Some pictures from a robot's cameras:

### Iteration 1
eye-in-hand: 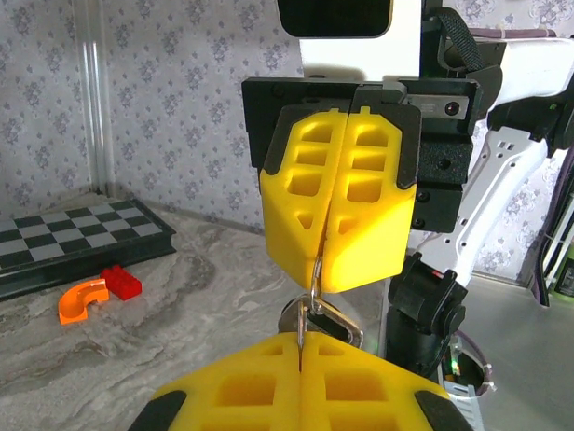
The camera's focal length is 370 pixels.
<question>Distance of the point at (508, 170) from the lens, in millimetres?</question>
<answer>423</answer>
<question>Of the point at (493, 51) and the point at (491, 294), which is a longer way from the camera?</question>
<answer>point at (491, 294)</answer>
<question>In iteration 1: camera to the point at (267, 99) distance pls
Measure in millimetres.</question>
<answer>159</answer>

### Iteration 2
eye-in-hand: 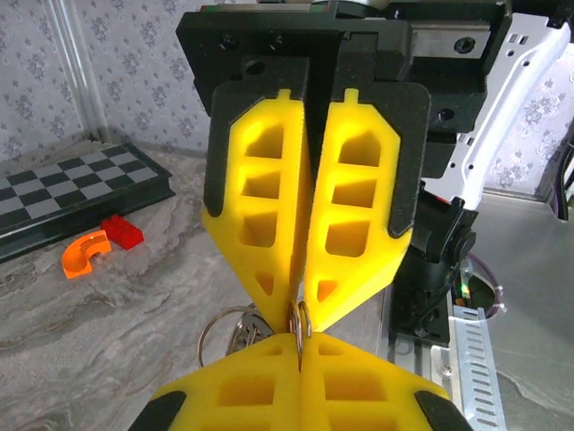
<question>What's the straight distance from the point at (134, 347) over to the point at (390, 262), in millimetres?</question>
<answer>399</answer>
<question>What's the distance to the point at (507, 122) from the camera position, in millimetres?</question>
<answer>367</answer>
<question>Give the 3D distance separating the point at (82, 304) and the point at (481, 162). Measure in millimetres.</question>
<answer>496</answer>
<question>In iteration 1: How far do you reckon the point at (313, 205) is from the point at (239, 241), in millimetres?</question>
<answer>652</answer>
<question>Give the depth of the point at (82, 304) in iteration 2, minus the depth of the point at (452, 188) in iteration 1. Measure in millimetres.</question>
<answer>299</answer>
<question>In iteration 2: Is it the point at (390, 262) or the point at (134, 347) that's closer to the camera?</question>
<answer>point at (390, 262)</answer>
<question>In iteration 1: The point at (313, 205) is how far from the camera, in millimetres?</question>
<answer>110</answer>
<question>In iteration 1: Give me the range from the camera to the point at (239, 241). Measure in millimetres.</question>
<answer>751</answer>
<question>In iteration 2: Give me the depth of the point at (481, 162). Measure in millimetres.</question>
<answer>377</answer>
